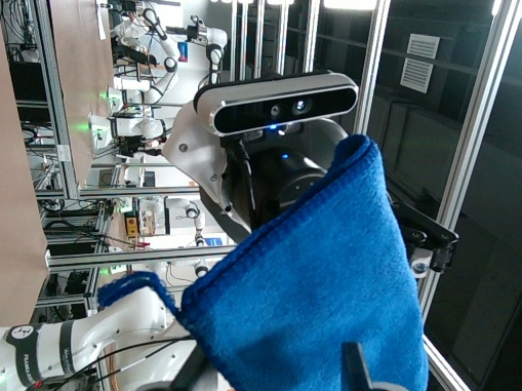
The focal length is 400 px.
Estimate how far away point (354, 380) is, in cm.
12.8
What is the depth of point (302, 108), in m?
0.25
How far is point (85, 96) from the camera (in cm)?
242.3
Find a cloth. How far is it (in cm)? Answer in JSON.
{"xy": [319, 280], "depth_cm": 15.7}
